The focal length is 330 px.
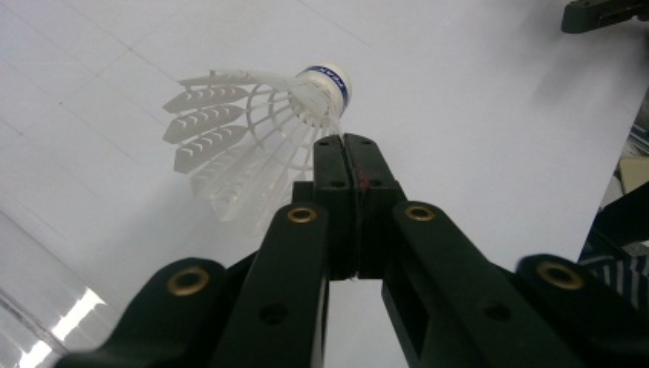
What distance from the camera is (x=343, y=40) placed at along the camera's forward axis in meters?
0.264

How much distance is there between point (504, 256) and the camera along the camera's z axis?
22.0 cm

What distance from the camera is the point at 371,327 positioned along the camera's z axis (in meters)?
0.196

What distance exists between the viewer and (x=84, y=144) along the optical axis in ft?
0.700

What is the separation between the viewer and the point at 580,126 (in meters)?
0.262

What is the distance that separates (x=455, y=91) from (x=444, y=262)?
23.1cm

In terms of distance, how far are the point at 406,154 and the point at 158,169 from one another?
167mm

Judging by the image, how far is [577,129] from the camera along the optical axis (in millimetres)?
261

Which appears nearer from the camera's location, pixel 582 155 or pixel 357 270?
pixel 357 270

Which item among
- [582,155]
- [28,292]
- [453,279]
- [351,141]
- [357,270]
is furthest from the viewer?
[582,155]

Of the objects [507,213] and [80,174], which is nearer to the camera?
[80,174]

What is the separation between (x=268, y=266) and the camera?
63 millimetres

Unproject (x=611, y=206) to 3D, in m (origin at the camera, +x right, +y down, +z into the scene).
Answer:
(0.386, 0.029, 0.444)

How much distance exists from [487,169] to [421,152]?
0.164ft

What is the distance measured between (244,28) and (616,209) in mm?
505

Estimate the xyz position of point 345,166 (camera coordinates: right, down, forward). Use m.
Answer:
(0.006, -0.006, 0.102)

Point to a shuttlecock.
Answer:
(253, 134)

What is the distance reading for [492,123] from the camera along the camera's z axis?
25.4cm
